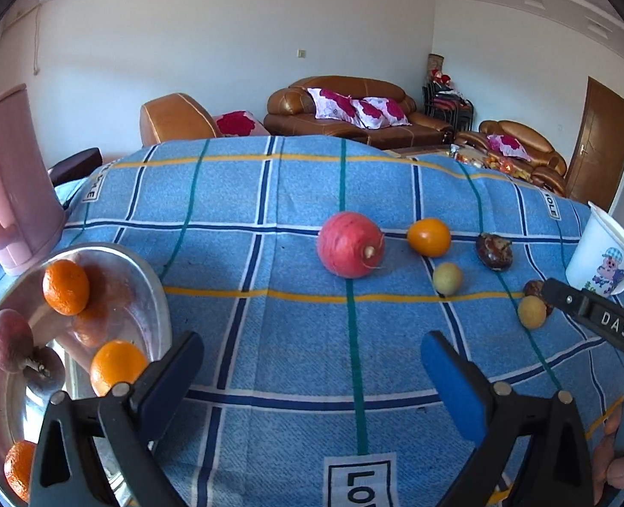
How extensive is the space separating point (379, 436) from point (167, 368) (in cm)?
10.7

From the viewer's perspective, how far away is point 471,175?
26.2 centimetres

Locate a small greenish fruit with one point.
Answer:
[447,279]

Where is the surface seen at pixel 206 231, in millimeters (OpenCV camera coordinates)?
(-100, -21, 234)

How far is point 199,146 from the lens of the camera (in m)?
0.264

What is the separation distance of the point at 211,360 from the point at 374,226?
143 millimetres

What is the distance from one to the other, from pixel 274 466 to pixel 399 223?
22.5 cm

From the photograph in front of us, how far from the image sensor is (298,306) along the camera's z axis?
0.583 ft

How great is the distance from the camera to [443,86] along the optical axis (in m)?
2.832

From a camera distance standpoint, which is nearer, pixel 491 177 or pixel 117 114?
pixel 491 177

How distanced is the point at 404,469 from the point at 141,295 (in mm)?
196

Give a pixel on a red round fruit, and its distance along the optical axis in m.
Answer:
(349, 244), 0.178 m

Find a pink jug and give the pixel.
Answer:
(10,180)

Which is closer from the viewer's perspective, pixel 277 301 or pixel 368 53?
pixel 277 301

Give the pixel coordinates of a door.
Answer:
[603, 146]

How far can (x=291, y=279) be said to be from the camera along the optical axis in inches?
7.74

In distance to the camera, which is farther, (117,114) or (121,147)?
(121,147)

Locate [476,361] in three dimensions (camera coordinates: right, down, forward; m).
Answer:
(0.112, 0.073, 0.142)

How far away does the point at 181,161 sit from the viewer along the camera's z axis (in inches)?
10.04

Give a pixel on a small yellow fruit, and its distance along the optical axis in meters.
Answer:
(531, 312), 0.154 meters

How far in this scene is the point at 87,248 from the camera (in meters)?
0.161

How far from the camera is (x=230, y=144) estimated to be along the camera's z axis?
0.265 metres

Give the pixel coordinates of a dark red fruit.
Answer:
(9, 339)
